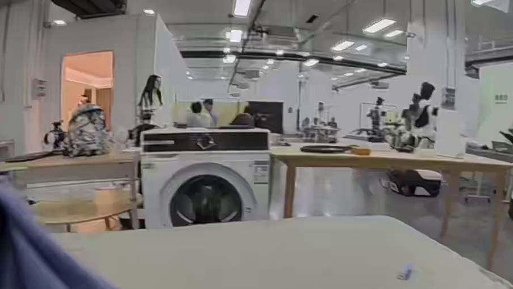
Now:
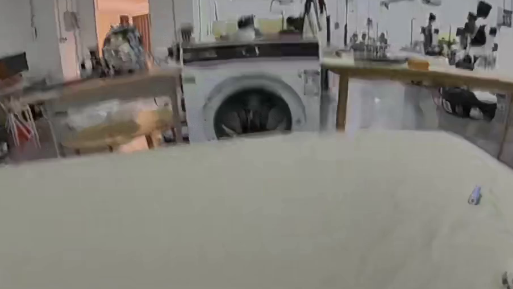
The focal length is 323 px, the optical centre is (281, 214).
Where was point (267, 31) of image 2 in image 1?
[223, 116]
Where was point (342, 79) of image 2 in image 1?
[290, 167]
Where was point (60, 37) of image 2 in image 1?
[26, 104]
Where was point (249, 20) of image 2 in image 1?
[207, 104]
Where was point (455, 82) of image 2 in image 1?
[397, 165]
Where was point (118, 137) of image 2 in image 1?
[76, 217]
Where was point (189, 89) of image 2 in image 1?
[147, 174]
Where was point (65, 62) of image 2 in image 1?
[28, 132]
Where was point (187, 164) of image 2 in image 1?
[146, 248]
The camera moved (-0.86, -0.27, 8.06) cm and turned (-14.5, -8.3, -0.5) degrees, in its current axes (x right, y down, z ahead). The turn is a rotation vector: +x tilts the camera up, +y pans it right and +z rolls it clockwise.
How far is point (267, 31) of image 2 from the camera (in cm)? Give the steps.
Same point in image 1: (223, 116)
Lens distortion: too large to triangulate
Depth by eye ≈ 632.3 cm
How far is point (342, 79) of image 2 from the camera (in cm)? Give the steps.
Same point in image 1: (290, 167)
Lens distortion: too large to triangulate
Depth by eye ≈ 135.2 cm
